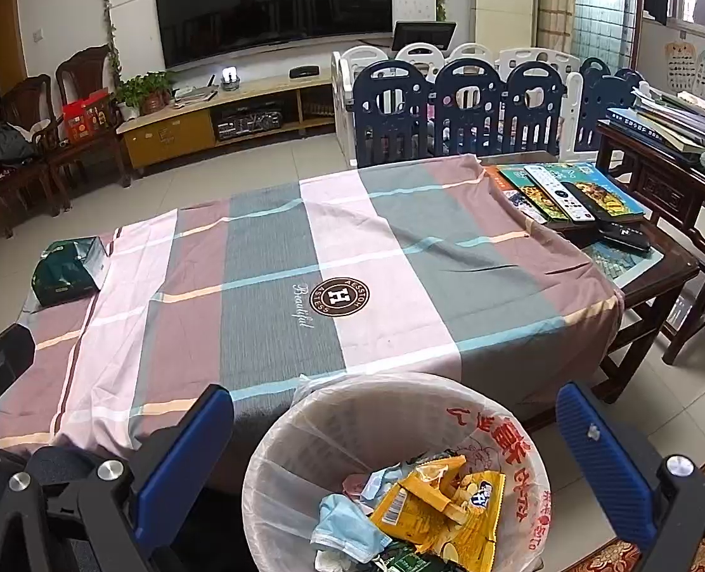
depth from camera for the bin at pixel (397, 503)
A. 62 centimeters B. 33 centimeters C. 117 centimeters
B. 33 centimeters
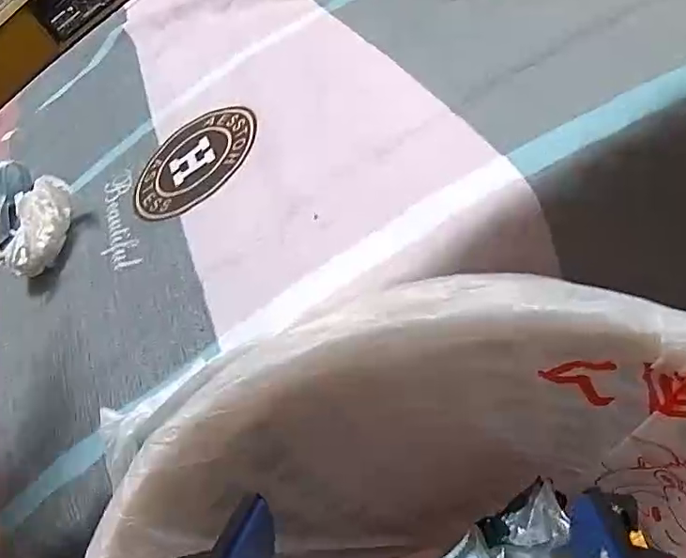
depth from camera for the bag-lined bin at pixel (343, 403)
A. 9 centimeters B. 20 centimeters
B. 20 centimeters
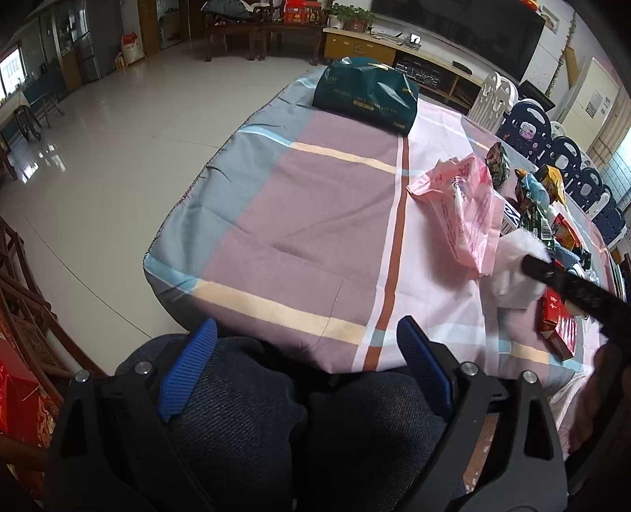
depth from camera for the spot at (352, 73)
A. 98 centimeters B. 28 centimeters C. 52 centimeters
B. 28 centimeters
